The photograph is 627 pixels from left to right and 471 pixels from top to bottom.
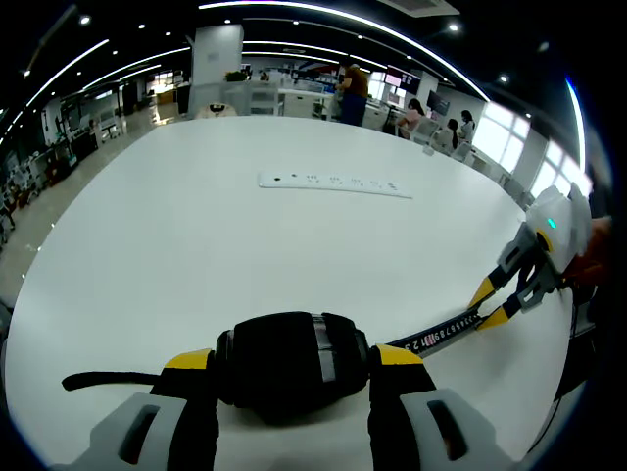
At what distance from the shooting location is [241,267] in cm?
20.1

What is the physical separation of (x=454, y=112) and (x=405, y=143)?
197.15 inches

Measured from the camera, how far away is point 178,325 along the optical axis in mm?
149

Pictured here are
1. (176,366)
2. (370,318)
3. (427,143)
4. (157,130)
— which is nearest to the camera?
(176,366)

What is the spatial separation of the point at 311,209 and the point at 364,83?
2665mm

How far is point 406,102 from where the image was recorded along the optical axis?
7.963ft

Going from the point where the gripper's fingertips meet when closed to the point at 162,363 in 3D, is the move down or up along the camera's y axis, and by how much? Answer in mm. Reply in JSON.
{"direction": "down", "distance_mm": 34}

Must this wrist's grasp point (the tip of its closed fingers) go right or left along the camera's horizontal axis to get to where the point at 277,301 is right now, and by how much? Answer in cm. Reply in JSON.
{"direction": "left", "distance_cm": 2.3}

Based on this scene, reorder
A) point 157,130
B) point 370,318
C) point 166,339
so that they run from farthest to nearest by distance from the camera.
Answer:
1. point 157,130
2. point 370,318
3. point 166,339

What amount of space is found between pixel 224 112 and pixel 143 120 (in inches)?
166.96

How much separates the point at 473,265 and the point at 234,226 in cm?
37.2

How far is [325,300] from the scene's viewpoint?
188 mm

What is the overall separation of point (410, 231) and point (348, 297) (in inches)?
6.76

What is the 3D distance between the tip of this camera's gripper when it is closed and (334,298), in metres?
0.081

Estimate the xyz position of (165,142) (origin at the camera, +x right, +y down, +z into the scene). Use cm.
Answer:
(-38.2, -29.9, 44.3)

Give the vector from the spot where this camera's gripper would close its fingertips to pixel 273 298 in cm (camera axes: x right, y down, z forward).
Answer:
(-2.7, -1.4, 6.7)

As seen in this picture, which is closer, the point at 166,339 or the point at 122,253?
the point at 166,339

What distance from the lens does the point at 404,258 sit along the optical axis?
24.1 cm

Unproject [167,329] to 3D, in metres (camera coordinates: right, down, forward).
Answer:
(-0.115, 0.069, 0.143)

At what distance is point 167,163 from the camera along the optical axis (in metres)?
0.349

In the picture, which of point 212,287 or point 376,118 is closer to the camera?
point 212,287

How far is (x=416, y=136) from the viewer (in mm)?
2239

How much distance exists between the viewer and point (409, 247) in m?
0.258

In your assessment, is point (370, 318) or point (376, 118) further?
point (376, 118)

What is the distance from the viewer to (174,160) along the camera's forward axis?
359mm

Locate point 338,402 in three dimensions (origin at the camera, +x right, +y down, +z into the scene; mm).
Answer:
(29, 117, 124)

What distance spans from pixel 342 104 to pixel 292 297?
9.063 ft
